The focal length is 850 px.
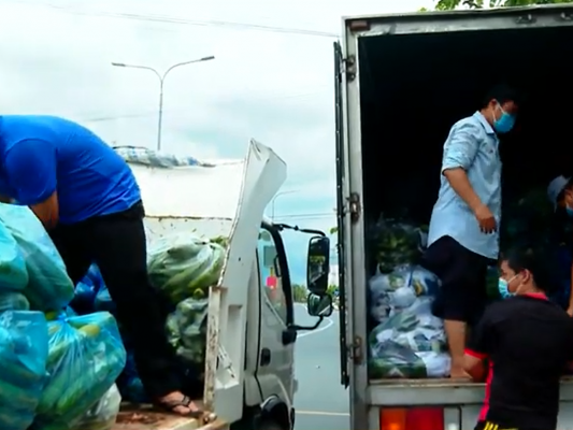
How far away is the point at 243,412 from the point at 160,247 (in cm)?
100

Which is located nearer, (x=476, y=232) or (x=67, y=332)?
(x=67, y=332)

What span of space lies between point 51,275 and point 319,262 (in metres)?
2.59

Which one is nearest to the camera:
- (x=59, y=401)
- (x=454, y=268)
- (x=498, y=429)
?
(x=59, y=401)

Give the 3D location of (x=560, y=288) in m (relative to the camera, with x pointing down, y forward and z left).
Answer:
(0.41, 4.65, -1.53)

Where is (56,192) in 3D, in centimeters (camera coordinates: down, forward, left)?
(-9, 365, 97)

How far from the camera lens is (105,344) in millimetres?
2962

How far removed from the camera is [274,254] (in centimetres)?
549

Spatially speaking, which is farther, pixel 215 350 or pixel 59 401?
pixel 215 350

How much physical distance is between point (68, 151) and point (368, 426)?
1.77 meters

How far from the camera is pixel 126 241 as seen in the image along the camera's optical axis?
373 centimetres

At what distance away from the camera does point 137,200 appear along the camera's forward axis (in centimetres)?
388

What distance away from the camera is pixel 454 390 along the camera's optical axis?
145 inches

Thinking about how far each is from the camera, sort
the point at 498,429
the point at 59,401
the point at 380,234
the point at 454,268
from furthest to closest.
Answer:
the point at 380,234, the point at 454,268, the point at 498,429, the point at 59,401

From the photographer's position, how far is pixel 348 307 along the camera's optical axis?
3.75 m

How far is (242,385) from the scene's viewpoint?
14.0ft

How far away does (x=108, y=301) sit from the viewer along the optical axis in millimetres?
4120

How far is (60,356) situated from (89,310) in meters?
1.44

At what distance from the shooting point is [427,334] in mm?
4080

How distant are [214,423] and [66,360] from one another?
971 mm

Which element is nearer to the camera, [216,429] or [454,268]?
[216,429]

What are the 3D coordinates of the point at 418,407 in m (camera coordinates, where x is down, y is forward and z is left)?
(0.84, 3.66, -0.57)

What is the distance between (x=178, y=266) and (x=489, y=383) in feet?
5.17
